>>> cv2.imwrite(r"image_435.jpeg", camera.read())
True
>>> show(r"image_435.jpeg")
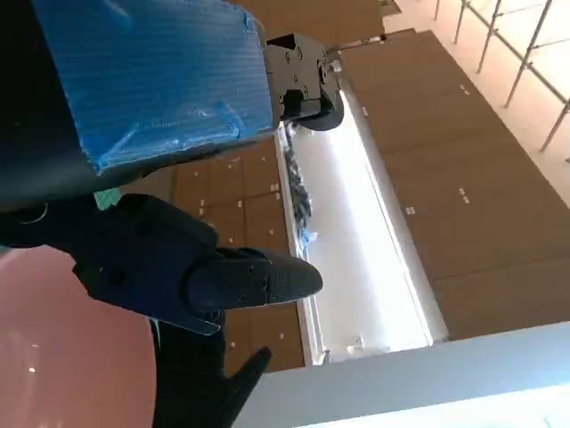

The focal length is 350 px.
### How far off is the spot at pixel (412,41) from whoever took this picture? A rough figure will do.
3.0 metres

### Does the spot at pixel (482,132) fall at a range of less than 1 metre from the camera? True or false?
false

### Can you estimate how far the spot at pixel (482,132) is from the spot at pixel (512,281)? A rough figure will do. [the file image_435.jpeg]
1.1 metres

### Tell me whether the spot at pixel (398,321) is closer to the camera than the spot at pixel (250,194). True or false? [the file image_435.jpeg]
true

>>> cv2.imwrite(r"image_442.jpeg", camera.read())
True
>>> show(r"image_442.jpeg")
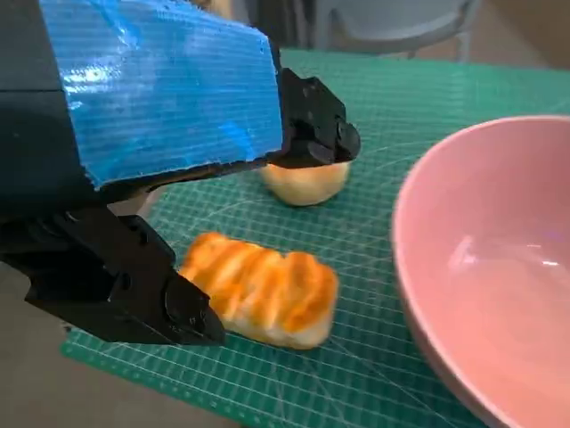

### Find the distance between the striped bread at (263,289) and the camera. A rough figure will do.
0.2 metres

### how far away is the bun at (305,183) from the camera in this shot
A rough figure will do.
0.3 metres

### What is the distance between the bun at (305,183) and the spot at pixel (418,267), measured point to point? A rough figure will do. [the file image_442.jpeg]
0.1 metres

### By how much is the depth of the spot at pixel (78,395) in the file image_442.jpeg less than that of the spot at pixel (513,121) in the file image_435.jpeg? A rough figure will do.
2.5 metres

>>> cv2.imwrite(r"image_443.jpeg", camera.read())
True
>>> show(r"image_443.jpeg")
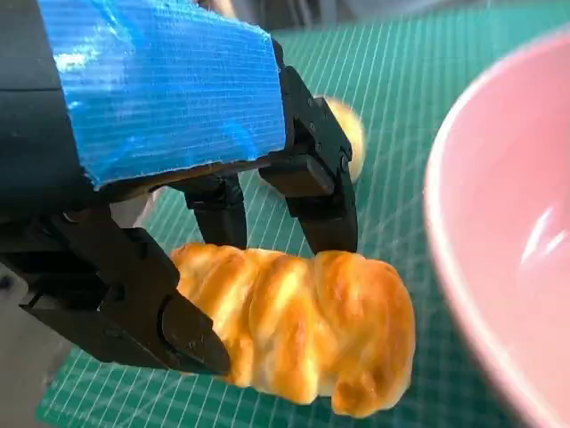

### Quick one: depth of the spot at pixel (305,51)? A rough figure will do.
0.4 metres

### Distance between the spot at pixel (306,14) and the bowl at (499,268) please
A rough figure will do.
0.9 metres

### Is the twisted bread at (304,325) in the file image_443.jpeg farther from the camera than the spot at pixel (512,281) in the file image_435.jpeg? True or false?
false

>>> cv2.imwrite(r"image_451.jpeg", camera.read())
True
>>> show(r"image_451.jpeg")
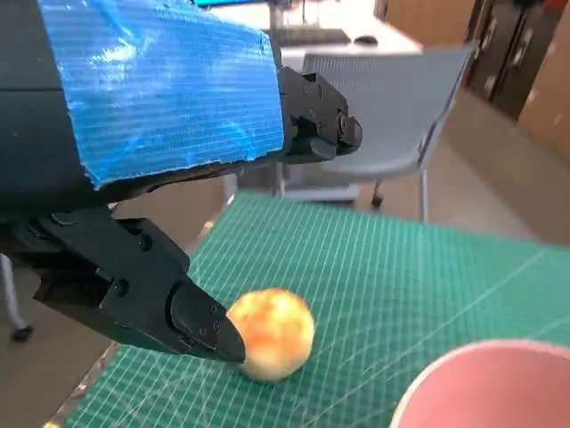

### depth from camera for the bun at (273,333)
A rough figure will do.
0.3 metres

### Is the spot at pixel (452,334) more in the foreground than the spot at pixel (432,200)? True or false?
true

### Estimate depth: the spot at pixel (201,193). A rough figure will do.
1.6 metres

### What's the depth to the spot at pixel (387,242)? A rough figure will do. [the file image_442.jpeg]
0.3 metres

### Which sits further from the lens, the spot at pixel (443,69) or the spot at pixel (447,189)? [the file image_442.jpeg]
the spot at pixel (443,69)

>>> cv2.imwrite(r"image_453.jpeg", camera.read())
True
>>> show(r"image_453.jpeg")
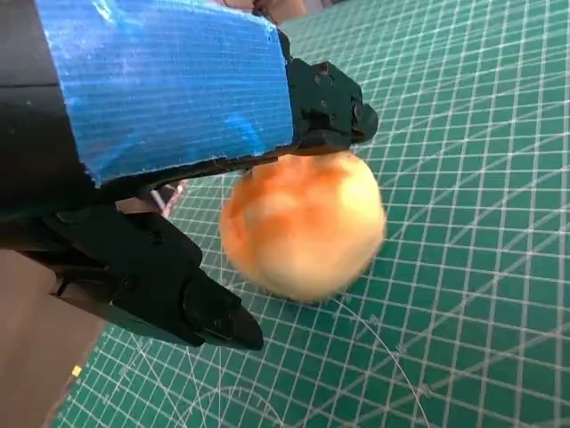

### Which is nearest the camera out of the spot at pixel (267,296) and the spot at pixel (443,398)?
the spot at pixel (443,398)

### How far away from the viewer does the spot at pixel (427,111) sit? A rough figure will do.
0.2 metres

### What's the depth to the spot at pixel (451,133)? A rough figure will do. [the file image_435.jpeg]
2.3 metres

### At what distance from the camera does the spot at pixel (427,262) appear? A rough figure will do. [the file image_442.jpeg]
0.2 metres

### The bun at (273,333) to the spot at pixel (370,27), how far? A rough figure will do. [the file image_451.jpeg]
1.1 metres

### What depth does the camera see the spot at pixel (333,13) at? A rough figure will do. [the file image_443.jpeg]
0.8 metres

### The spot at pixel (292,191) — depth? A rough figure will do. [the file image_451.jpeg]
1.1 metres

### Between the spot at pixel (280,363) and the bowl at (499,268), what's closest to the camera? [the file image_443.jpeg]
the spot at pixel (280,363)

